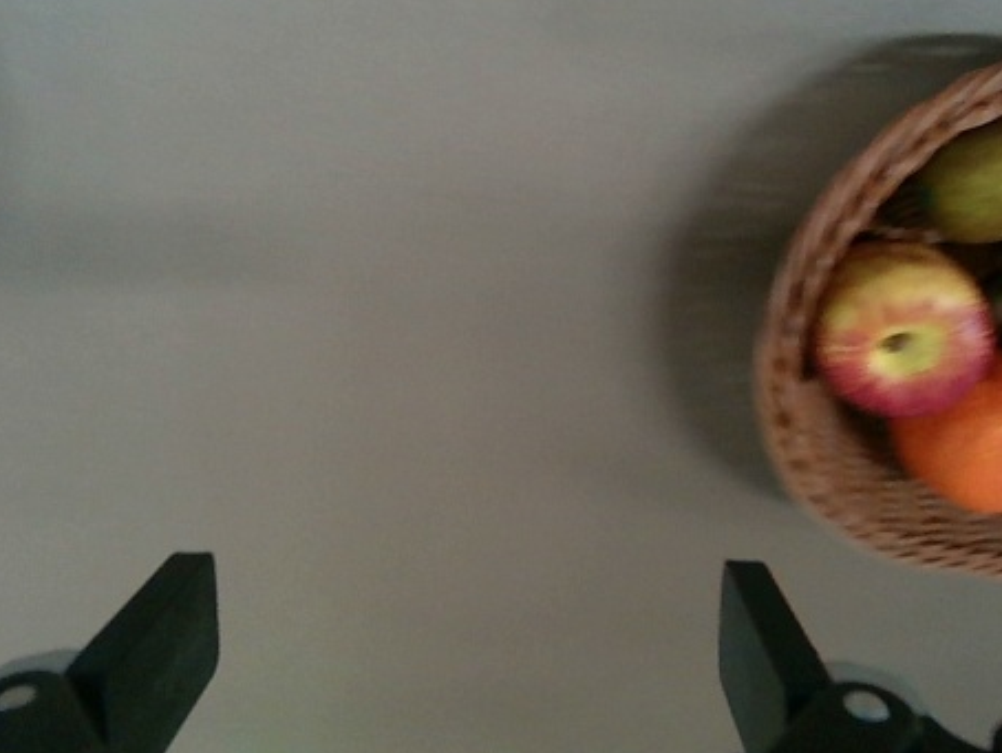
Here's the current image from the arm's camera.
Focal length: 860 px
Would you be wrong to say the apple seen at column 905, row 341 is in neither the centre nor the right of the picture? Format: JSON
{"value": "yes"}
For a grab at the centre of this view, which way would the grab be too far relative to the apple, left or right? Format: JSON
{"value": "left"}
